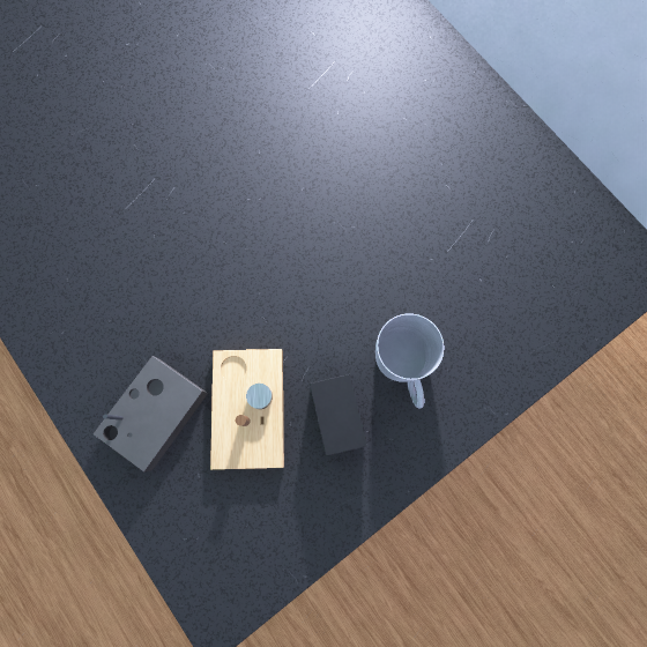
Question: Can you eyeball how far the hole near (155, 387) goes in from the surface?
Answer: 1 cm

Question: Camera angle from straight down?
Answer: 13 deg

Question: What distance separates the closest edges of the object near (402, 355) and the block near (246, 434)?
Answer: 15 cm

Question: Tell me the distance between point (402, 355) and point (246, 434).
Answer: 28 cm

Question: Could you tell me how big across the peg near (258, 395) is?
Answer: 4 cm

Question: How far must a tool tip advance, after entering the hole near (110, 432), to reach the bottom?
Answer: 2 cm

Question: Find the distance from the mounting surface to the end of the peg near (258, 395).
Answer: 2 cm

